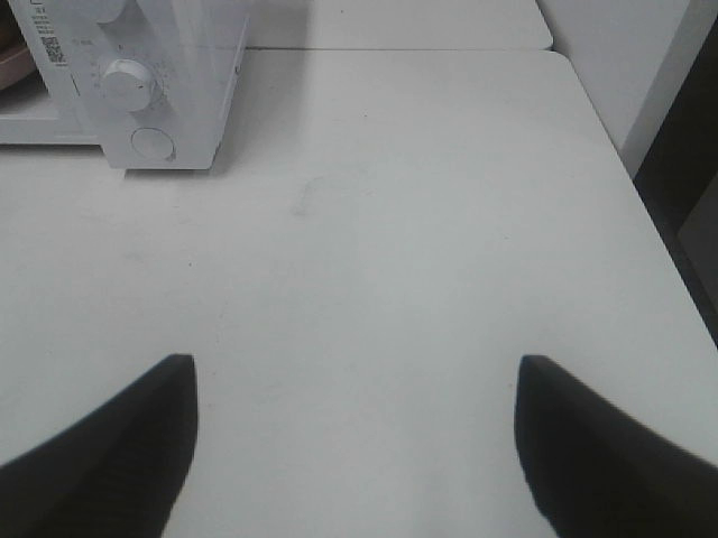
Would the table at pixel x=426, y=224 be more than 88 centimeters from the camera in this shot?
[1] Yes
[2] No
[2] No

Estimate the distance between the camera and point x=309, y=404.
[1] 38.0 centimeters
[2] 20.1 centimeters
[1] 38.0 centimeters

Along the viewing direction, how far away is point x=162, y=111?
[1] 47.2 centimeters
[2] 83.3 centimeters
[1] 47.2 centimeters

Does point x=509, y=122 appear deeper in the image than point x=563, y=362?
[1] Yes
[2] No
[1] Yes

Point x=48, y=419 — depth?
[1] 10.5 centimeters
[2] 37.3 centimeters
[3] 70.4 centimeters
[4] 19.8 centimeters
[2] 37.3 centimeters

Is it the case that point x=396, y=372 lies farther from the camera than point x=662, y=68?
[1] Yes
[2] No
[2] No

